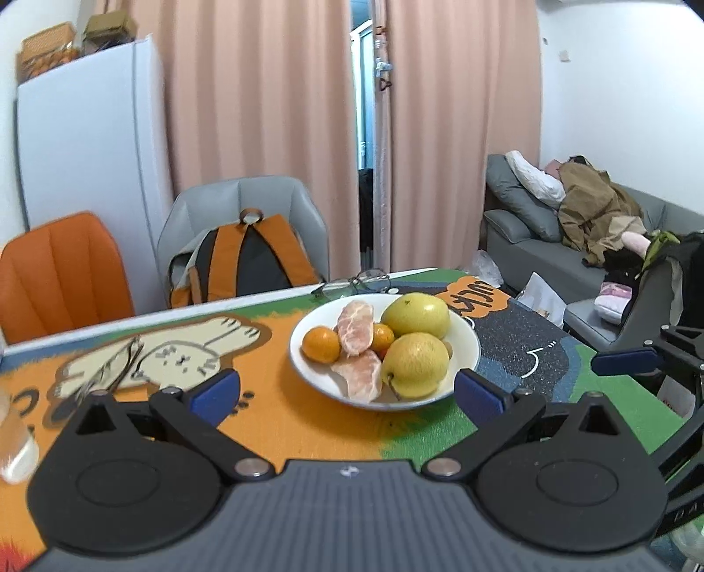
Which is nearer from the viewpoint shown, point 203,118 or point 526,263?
point 203,118

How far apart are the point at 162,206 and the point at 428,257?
1500 mm

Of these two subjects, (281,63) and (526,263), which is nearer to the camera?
(281,63)

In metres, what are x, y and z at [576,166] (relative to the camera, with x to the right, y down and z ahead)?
(1.544, -0.859, 1.691)

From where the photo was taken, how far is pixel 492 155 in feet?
6.30

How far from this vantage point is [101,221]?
798mm

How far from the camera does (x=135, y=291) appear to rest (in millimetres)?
916

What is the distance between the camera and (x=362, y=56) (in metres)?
1.39

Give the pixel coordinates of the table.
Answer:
(264, 423)

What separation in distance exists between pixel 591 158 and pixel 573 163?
0.747 feet

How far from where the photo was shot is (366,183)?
1.70m

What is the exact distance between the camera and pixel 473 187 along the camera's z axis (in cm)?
187.7

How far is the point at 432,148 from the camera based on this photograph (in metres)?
1.64

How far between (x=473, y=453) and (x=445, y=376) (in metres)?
0.27

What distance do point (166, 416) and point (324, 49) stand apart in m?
1.69

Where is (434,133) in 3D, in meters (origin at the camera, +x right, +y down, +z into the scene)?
(0.477, -0.881, 1.605)

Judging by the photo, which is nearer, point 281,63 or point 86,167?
point 86,167

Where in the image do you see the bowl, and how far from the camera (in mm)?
(467,352), 328 mm

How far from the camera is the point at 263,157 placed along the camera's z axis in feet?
4.51
